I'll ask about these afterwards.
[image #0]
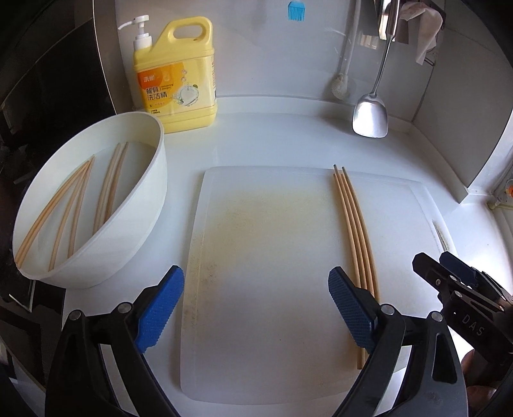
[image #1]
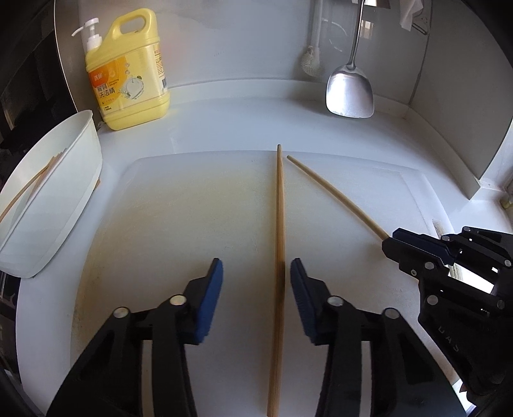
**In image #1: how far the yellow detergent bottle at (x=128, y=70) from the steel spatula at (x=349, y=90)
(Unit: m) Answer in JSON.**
{"answer_m": 0.361}

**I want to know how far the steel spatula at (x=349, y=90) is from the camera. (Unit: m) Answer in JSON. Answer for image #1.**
{"answer_m": 0.252}

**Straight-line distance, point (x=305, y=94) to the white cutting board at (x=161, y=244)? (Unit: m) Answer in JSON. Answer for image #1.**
{"answer_m": 0.363}

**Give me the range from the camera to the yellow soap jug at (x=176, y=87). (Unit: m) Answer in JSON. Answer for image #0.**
{"answer_m": 0.256}

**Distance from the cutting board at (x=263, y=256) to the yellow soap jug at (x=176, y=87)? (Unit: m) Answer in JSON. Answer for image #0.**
{"answer_m": 0.296}

